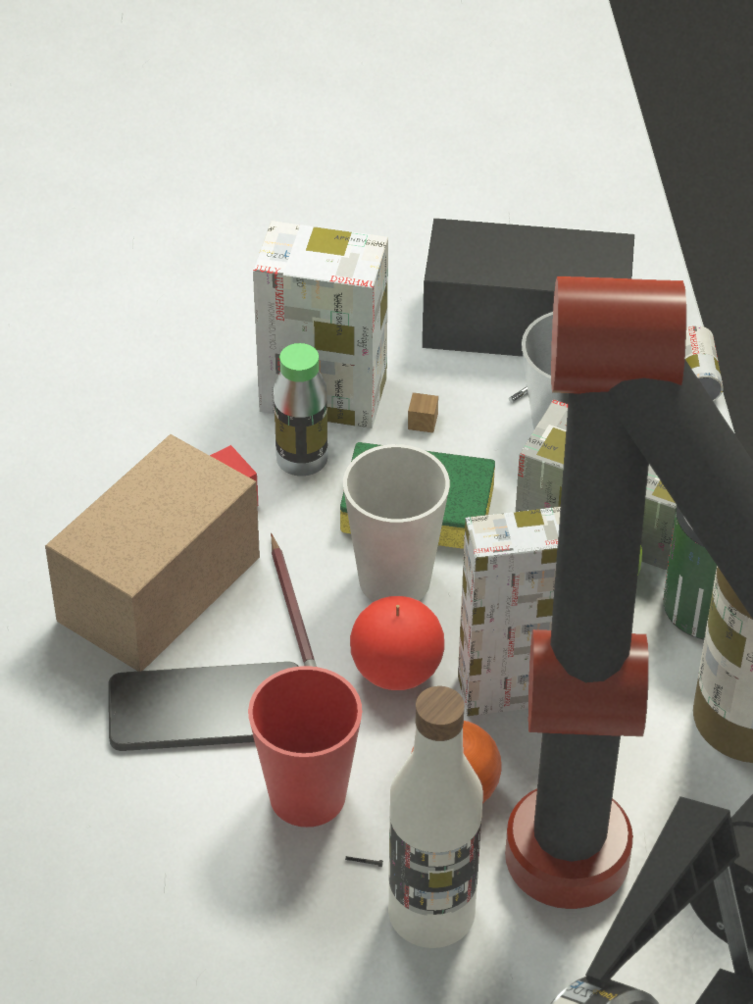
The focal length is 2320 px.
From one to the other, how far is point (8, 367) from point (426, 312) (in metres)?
0.356

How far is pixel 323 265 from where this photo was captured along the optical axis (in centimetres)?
181.2

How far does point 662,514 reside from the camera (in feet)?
5.792

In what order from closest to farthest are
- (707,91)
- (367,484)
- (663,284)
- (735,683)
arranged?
(663,284), (735,683), (367,484), (707,91)

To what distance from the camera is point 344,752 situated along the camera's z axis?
1581 mm

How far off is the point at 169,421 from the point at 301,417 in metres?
0.145

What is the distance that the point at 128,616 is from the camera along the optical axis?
1.692 metres

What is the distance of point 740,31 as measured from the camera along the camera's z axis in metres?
3.674

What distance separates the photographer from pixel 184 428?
1.910 metres

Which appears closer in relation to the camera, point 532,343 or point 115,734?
point 115,734

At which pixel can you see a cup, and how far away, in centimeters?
(306, 726), 164.9 centimeters

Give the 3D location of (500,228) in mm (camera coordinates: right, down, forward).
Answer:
(105, -231, 1964)

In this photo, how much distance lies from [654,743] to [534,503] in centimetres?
23.2

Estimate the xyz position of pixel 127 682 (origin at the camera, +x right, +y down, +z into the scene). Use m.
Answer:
(-0.184, 0.134, 1.720)

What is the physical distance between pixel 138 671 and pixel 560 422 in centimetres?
38.3

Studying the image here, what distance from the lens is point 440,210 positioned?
2.099 m

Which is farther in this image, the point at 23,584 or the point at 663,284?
the point at 23,584

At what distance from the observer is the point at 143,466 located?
1759mm
